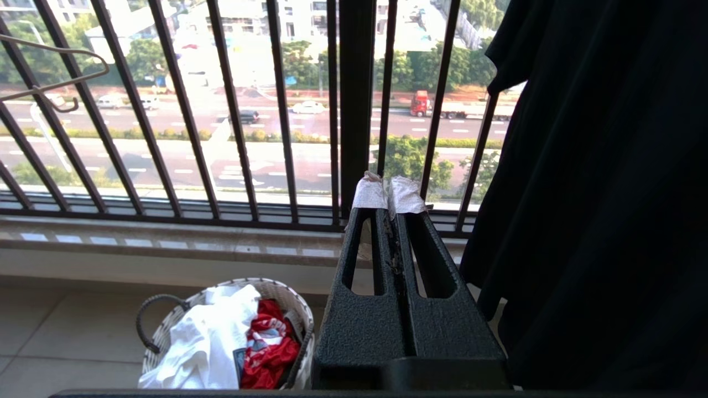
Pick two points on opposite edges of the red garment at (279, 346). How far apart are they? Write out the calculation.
Physical span ≈ 12.1 cm
Edge pixels: (248, 342), (299, 350)
Span in pixels = sqrt((299 - 248)^2 + (350 - 342)^2) = 52 px
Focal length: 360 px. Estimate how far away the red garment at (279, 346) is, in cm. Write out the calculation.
Distance from the camera = focal length * physical span / span in pixels = 360 * 12.1 / 52 = 83.8 cm
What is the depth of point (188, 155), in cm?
110.2
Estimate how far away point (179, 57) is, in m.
0.883
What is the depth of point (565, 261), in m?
0.418
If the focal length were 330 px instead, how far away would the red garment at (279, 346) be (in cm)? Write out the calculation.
Distance from the camera = focal length * physical span / span in pixels = 330 * 12.1 / 52 = 76.8 cm
